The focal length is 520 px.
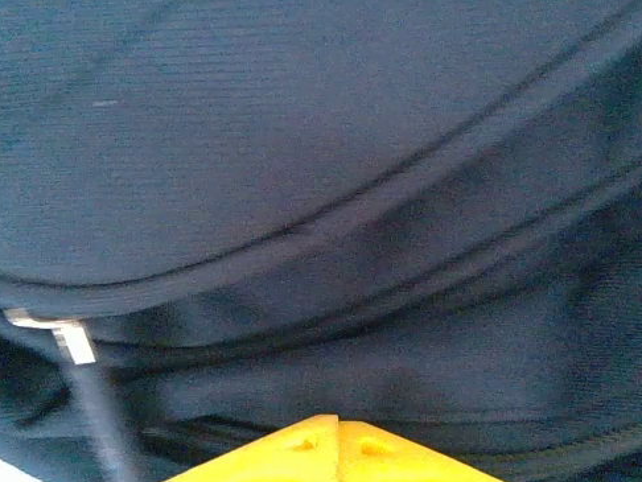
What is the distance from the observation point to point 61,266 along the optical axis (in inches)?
3.12

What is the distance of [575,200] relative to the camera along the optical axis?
8.5 cm

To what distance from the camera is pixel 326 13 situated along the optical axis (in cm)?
6.7

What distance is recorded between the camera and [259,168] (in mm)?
74

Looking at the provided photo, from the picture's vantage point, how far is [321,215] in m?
0.076

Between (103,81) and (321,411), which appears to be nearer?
(103,81)

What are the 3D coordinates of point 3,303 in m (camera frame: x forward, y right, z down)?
(0.081, -0.049, 0.010)

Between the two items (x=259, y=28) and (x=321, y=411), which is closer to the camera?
(x=259, y=28)

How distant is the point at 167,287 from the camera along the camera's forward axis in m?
0.079

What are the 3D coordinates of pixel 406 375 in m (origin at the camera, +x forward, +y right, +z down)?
(0.092, 0.015, 0.024)

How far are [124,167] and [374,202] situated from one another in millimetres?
36

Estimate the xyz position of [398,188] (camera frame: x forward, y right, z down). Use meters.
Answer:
(0.075, 0.011, -0.008)

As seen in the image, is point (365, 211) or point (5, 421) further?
point (5, 421)

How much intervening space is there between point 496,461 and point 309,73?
7.6 cm

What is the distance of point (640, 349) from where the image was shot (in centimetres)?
9.4

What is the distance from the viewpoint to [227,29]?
68mm

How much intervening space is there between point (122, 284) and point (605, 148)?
0.261 feet

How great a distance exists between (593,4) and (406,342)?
0.193 feet

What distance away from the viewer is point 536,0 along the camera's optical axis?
0.067 meters

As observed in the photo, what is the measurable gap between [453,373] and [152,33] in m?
0.072

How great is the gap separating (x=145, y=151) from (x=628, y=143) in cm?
7.5
